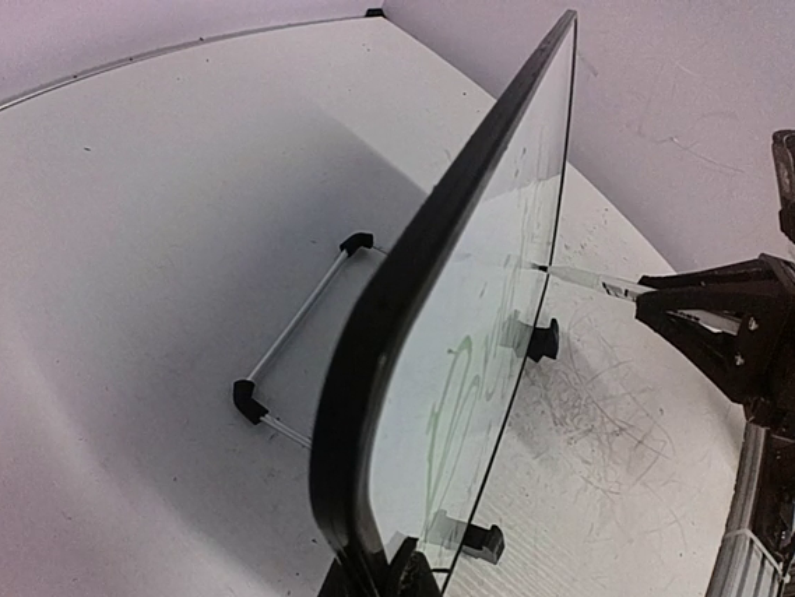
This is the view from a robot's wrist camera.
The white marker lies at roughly 23.8 centimetres from the camera.
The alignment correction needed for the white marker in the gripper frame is 12.6 centimetres to the right and 0.4 centimetres up.
